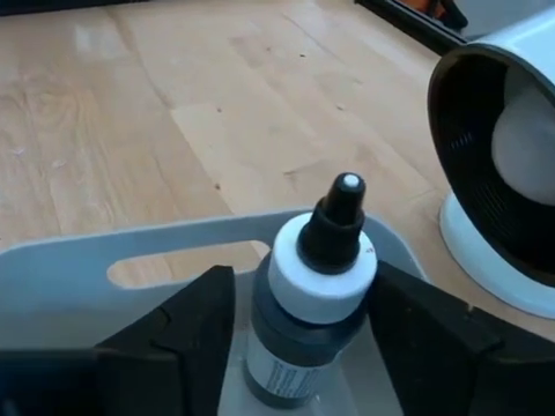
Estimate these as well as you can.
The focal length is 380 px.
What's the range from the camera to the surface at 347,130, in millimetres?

305 millimetres.

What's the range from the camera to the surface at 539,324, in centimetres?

20.7 centimetres.

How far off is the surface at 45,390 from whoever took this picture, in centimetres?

3.5 centimetres.

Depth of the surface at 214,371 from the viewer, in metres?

0.079 metres.

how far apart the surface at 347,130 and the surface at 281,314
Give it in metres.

0.236 metres.

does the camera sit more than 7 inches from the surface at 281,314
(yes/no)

No.

